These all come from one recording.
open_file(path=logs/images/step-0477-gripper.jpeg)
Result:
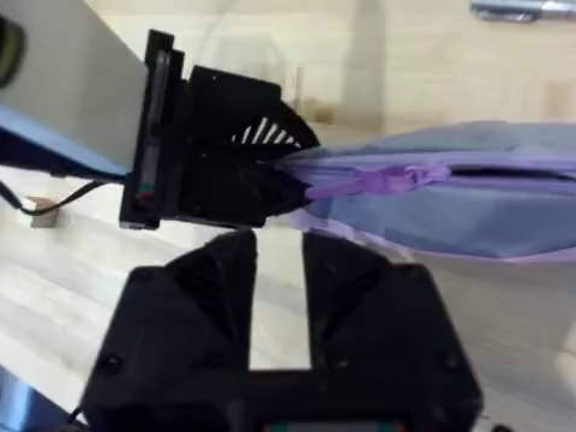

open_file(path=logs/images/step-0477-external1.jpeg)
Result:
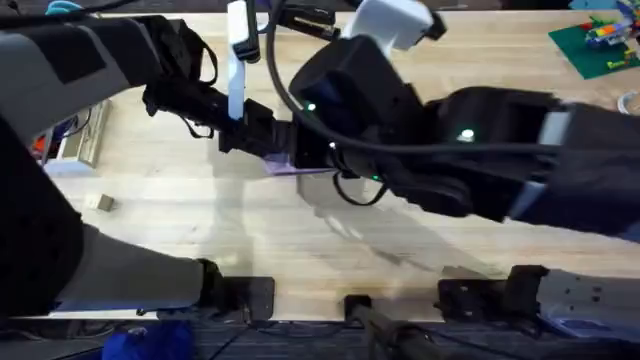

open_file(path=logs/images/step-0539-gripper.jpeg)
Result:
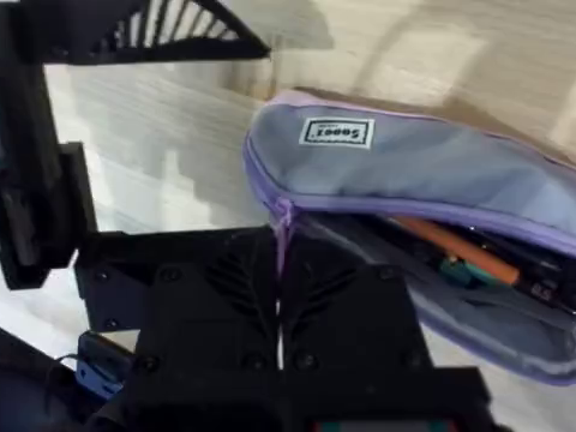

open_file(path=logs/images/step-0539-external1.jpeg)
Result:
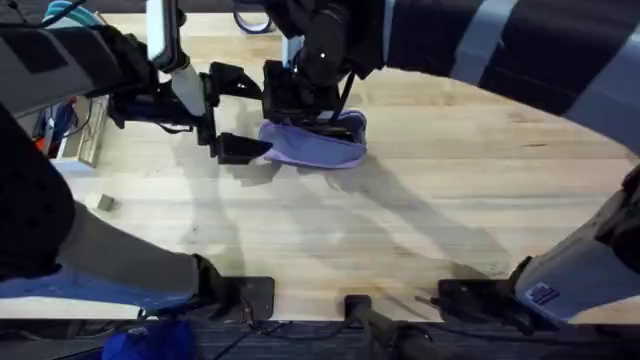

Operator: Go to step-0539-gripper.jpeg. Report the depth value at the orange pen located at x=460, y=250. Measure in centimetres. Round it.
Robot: 25
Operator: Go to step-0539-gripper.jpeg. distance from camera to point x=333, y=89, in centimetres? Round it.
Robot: 30
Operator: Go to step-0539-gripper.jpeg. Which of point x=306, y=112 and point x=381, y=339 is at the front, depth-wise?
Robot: point x=381, y=339
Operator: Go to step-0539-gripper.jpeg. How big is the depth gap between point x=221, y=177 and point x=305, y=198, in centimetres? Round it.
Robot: 13
